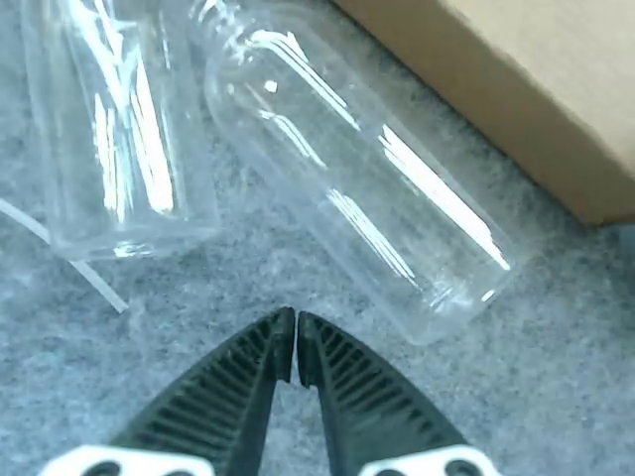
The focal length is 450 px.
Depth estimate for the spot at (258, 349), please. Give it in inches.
4.2in.
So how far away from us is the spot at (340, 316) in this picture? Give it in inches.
5.3in.
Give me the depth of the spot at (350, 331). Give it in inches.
5.3in.
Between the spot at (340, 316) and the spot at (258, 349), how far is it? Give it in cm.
3.3cm.
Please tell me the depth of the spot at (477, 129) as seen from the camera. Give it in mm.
141mm.
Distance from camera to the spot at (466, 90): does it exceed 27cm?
No.
